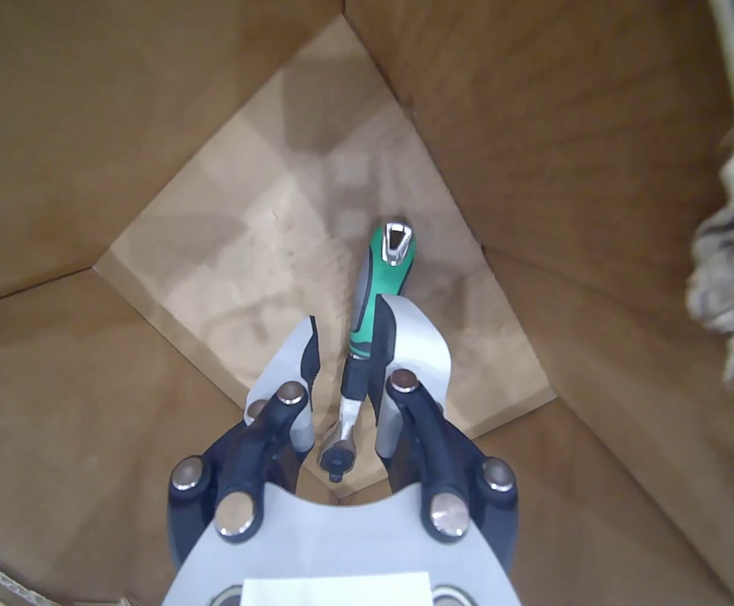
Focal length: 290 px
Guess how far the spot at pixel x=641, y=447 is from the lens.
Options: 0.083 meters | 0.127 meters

0.127 meters

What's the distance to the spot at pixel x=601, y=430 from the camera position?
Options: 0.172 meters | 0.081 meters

0.172 meters

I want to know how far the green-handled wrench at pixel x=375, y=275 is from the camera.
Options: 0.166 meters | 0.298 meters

0.166 meters

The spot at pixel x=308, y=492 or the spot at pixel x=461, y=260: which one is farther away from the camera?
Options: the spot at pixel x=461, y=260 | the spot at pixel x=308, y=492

the spot at pixel x=308, y=492

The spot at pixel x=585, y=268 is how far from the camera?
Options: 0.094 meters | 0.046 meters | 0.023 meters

0.094 meters

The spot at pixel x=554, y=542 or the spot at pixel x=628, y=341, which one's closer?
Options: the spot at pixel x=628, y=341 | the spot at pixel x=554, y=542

the spot at pixel x=628, y=341

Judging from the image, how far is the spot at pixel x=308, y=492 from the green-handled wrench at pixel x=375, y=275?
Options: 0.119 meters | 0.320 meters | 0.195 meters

0.195 meters

